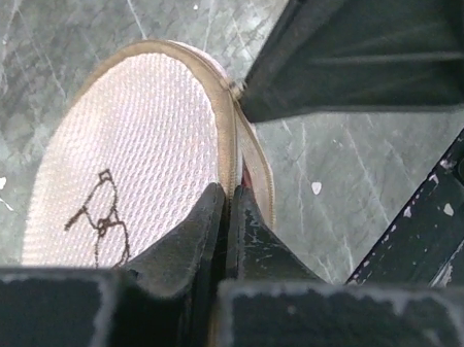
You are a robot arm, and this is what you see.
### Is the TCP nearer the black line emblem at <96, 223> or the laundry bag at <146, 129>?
the laundry bag

